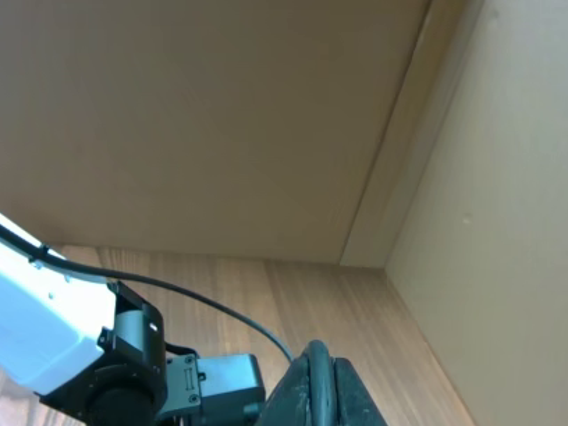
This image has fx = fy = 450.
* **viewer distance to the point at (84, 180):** 798 mm
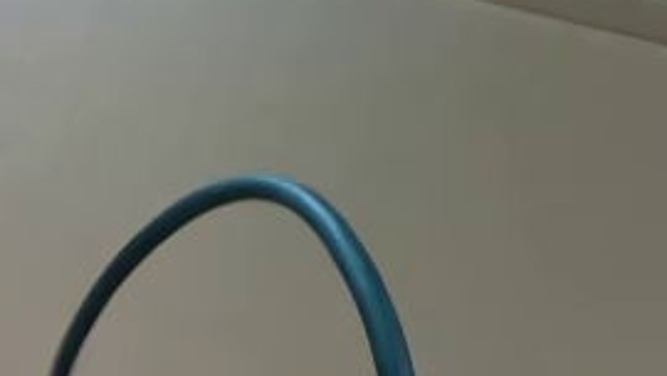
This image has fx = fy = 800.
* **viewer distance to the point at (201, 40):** 595 mm
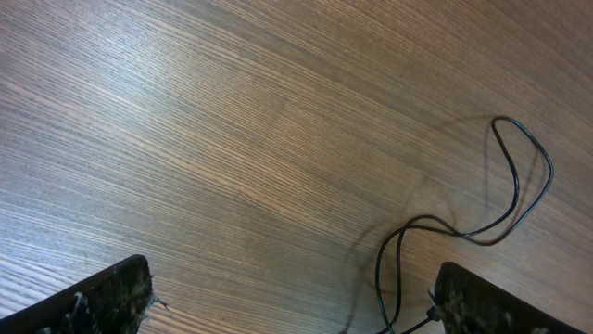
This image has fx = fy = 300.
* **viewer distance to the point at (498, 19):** 307 mm
